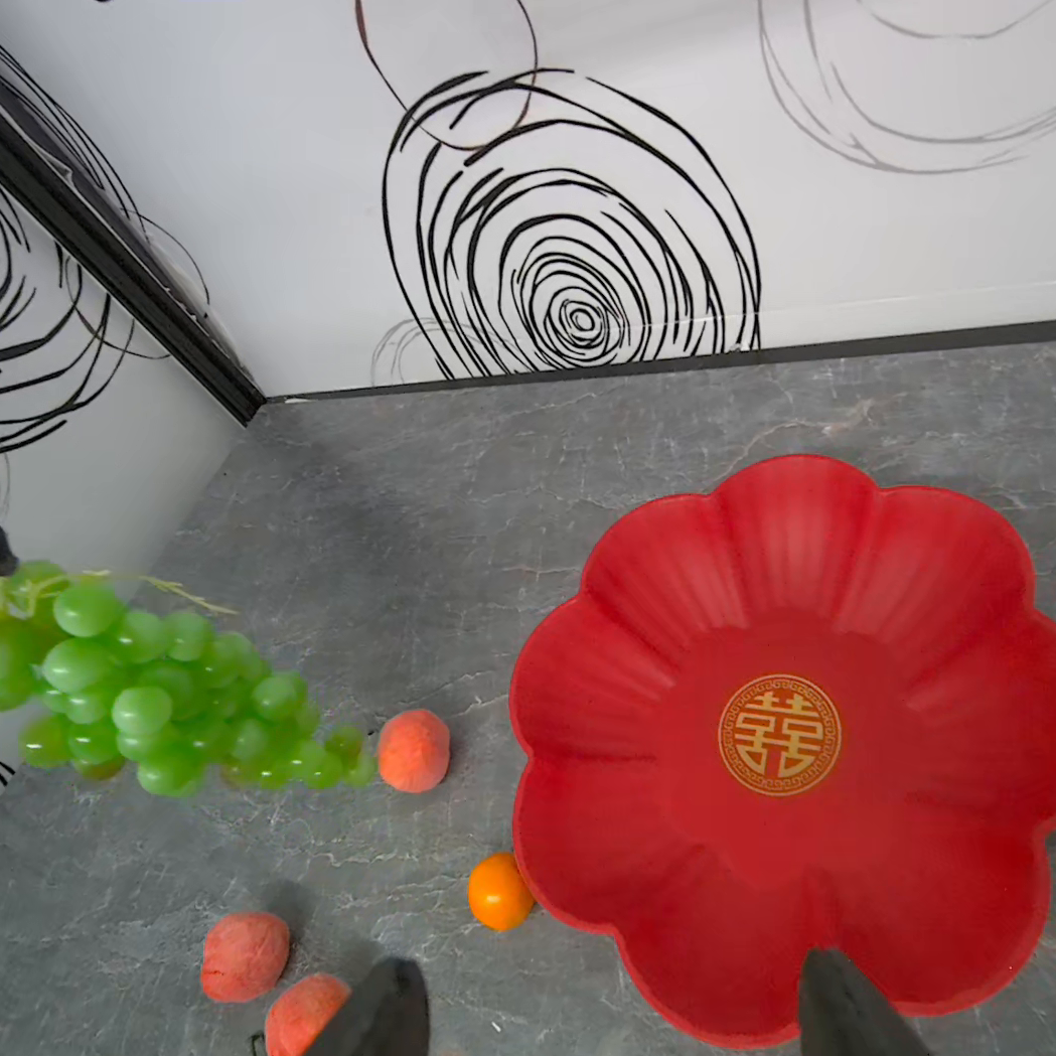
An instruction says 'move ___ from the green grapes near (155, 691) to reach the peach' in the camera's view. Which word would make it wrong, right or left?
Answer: Left.
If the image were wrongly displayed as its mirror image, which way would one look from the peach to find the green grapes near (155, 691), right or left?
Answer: Right.
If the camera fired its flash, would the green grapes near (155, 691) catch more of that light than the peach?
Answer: Yes.
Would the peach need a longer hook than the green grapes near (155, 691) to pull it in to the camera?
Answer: Yes.
